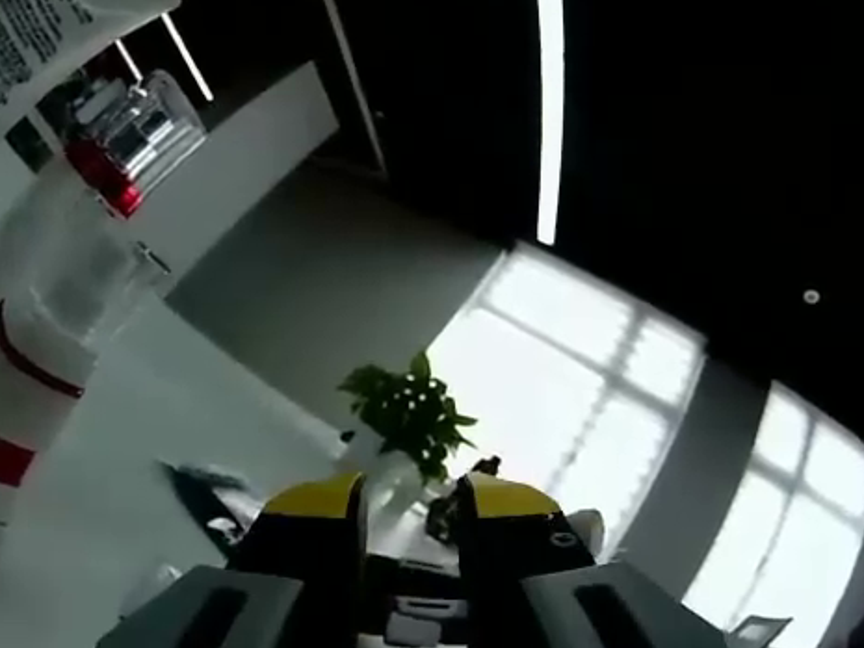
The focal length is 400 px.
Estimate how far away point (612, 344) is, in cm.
242.8
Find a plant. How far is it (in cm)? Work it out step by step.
Position in the image: (407, 407)
Edges: (375, 365), (445, 459)
Size in pixels = sqrt((445 - 375)**2 + (459 - 365)**2) = 117 px
Real size ~ 31.2 cm
Depth = focal length * real size / size in pixels = 400 * 31.2 / 117 = 106.7 cm
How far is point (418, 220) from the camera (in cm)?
327.2
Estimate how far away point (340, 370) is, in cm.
264.2
